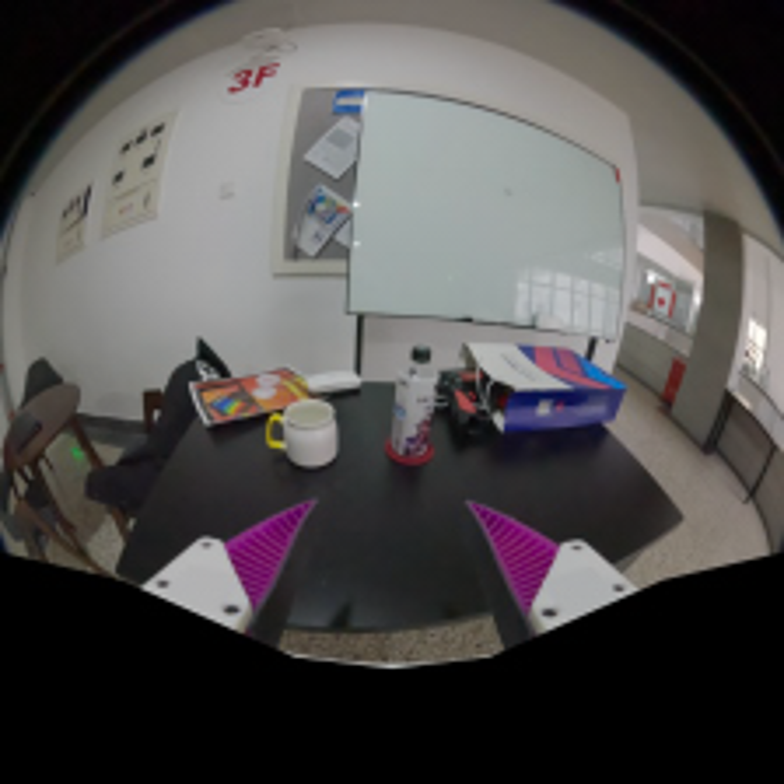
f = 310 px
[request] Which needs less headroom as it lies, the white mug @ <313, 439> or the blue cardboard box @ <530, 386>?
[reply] the white mug
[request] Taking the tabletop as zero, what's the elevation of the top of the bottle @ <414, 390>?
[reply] 15.9cm
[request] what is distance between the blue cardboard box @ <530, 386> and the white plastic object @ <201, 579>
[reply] 63.3cm
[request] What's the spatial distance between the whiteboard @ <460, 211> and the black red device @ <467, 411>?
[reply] 72.0cm
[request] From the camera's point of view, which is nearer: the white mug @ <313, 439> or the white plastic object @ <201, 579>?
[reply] the white plastic object
